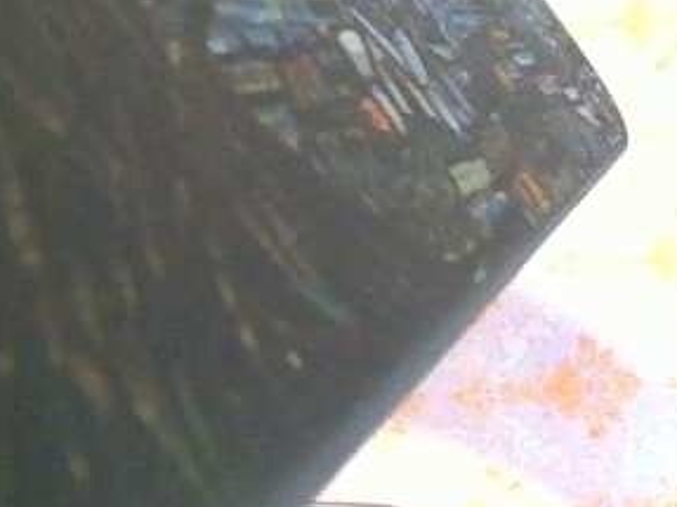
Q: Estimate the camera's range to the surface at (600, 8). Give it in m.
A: 0.587 m.
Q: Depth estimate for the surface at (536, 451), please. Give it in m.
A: 0.561 m.
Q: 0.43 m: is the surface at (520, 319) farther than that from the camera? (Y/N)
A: Y.
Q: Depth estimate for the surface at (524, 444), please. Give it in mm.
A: 561 mm.
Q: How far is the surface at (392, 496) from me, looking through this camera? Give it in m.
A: 0.550 m.
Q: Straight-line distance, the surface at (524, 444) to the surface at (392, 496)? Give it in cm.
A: 8.2 cm.
